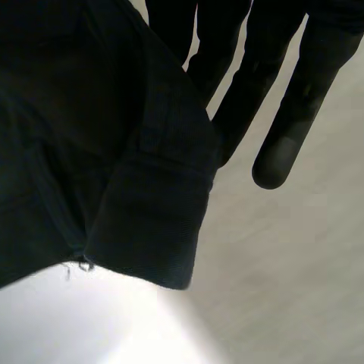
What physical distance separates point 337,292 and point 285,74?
15.85 inches

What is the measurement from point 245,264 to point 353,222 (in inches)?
8.02

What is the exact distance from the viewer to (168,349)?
1.673ft

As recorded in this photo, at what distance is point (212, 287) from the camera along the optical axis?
1.966ft

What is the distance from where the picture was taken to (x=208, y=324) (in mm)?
599

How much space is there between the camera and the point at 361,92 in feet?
1.694

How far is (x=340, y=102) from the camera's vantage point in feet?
1.729

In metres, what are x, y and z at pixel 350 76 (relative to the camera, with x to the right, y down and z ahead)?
(0.295, -0.186, 0.523)

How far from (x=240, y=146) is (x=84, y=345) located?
426 millimetres

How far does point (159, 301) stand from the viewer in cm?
55.7

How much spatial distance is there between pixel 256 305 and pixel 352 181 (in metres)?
0.285

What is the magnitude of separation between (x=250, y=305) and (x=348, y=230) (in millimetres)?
226

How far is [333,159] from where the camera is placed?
1.734 feet

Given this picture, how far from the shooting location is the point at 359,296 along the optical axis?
511mm

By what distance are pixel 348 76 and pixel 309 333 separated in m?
0.463

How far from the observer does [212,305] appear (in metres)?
0.599

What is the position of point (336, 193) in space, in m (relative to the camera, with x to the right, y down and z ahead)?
(0.271, 0.021, 0.526)

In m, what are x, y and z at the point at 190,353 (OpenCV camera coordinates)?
(0.016, 0.309, 0.539)
